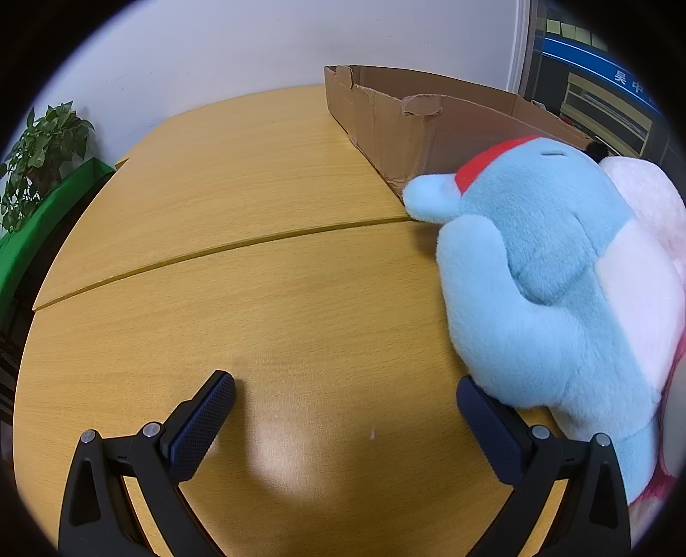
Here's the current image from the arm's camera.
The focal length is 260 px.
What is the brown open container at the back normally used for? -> Holding or storing things
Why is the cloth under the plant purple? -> It isn't purple; it's green.
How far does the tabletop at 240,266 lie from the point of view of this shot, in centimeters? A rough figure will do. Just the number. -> 17
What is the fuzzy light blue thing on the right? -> A plush toy
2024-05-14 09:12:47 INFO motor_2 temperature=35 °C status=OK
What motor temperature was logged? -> 35 °C
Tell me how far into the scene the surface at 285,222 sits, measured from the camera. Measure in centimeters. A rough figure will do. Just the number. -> 20
